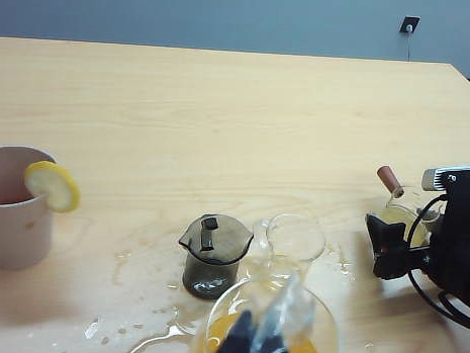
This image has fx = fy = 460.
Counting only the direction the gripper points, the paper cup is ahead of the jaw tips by 0.23 metres.
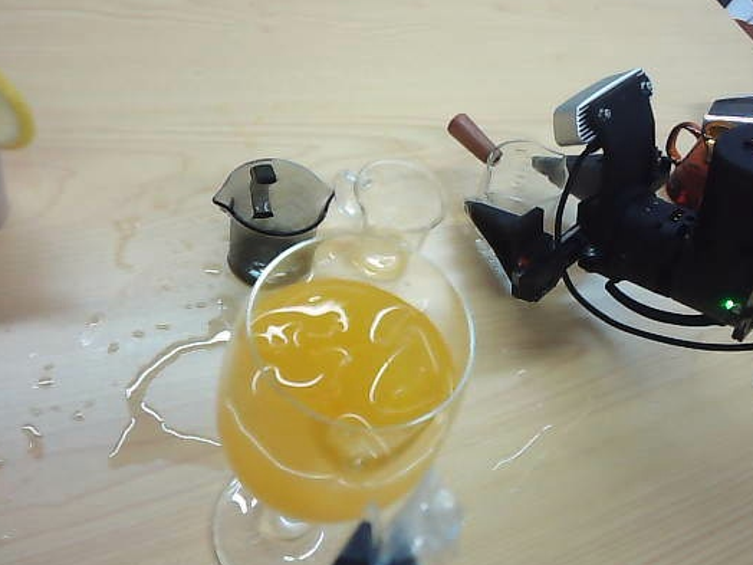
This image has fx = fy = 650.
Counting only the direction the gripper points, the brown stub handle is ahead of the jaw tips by 0.43 metres.
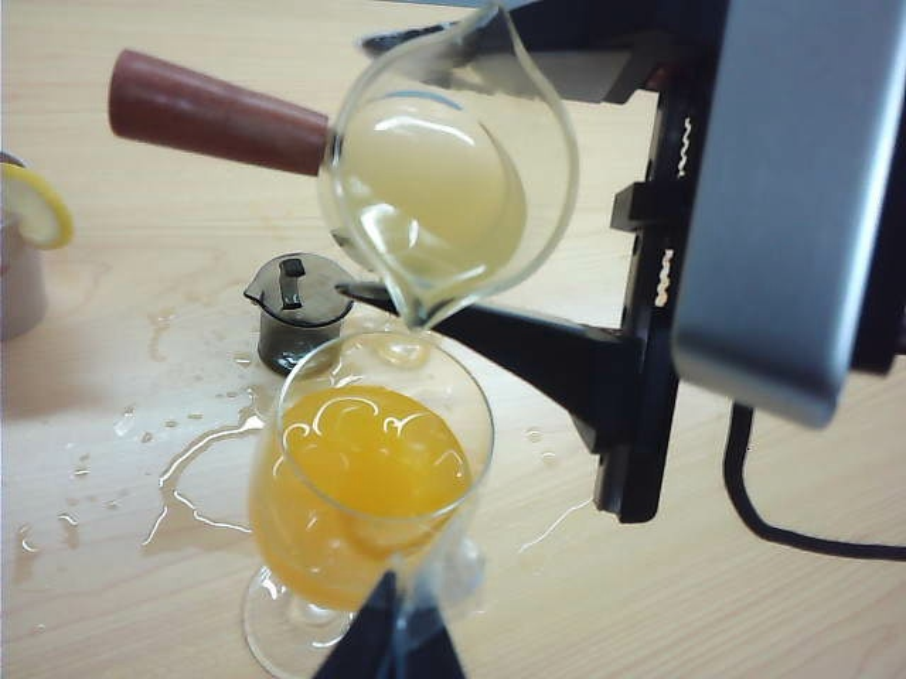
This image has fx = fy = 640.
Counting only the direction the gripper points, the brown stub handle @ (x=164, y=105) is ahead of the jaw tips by 0.08 metres.
